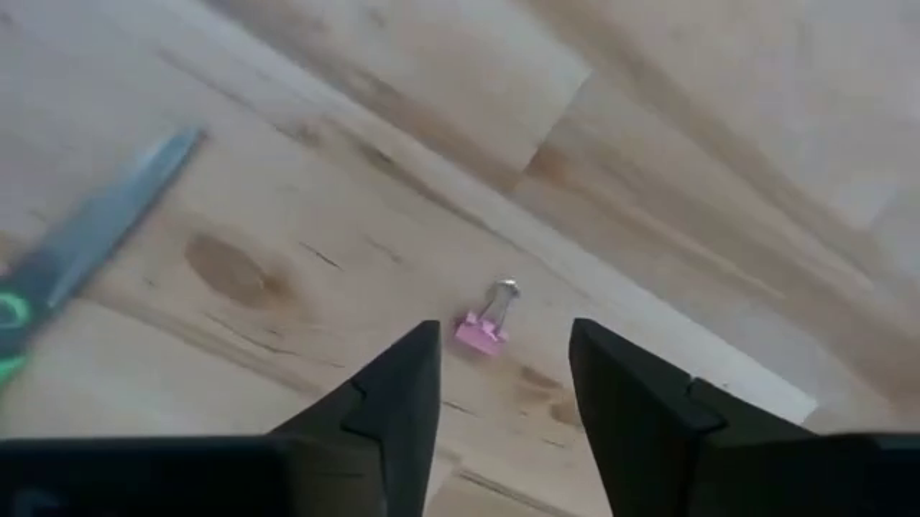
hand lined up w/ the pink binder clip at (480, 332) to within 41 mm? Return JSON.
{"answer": true}
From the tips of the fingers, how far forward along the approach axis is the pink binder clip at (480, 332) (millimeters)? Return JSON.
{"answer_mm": 42}
